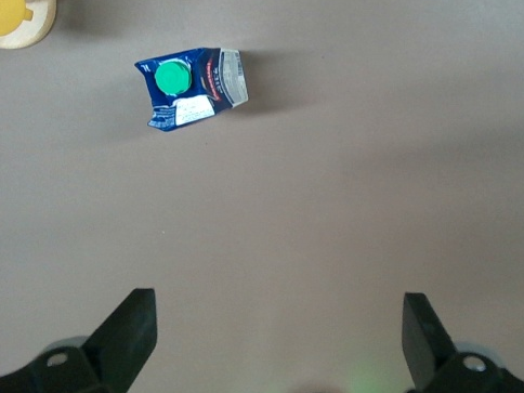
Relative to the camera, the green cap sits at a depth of 0.392 m.
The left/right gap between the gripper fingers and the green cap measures 0.117 m to the left.
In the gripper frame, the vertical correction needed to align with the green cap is 0.118 m up.
